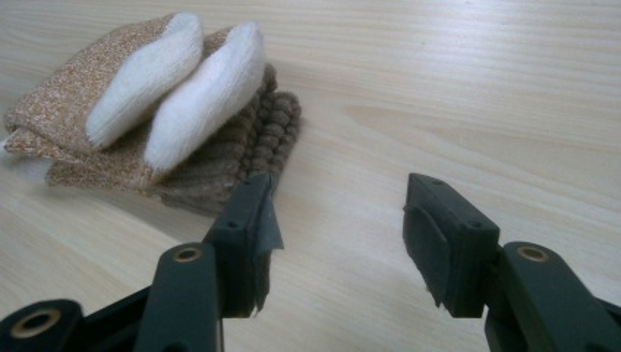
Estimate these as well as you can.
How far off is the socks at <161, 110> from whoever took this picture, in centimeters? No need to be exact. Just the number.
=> 15
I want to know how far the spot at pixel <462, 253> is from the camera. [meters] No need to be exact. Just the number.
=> 0.07
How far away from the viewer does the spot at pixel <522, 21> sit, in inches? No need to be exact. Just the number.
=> 8
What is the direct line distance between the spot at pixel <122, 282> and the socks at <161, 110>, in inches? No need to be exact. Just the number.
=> 4
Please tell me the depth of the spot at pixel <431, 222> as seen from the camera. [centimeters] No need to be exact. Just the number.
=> 8
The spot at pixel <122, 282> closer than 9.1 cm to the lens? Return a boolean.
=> False
